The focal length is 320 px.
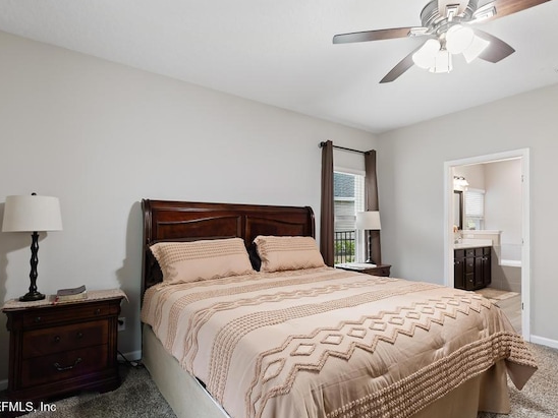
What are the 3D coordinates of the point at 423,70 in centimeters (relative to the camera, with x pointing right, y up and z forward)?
(138, 133, 310)

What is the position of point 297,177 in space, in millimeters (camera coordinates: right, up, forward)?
(244, 418, 4203)

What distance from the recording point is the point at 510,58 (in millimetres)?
2877

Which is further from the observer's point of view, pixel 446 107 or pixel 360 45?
pixel 446 107

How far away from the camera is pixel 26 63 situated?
2469 mm

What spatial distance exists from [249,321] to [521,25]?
284 cm

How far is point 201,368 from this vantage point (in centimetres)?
161

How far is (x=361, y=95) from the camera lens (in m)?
3.67

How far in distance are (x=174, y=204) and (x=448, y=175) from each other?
3556 millimetres

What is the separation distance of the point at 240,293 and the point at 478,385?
1558 mm

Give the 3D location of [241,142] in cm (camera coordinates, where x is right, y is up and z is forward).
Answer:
(-44, 77, 369)

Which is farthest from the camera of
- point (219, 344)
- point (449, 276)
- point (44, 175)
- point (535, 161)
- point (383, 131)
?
point (383, 131)

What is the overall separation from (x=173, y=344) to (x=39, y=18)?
2.51 metres

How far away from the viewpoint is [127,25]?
7.71 feet

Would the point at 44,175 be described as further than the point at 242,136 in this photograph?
No

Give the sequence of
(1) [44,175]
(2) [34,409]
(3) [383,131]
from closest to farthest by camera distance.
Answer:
(2) [34,409]
(1) [44,175]
(3) [383,131]

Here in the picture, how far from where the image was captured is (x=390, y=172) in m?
5.02

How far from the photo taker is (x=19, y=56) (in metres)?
2.44

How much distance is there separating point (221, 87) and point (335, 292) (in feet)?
8.15

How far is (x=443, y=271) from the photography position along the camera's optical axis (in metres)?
4.35

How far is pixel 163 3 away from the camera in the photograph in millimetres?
2121

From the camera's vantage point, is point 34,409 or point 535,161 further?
point 535,161

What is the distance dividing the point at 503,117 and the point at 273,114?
269 cm
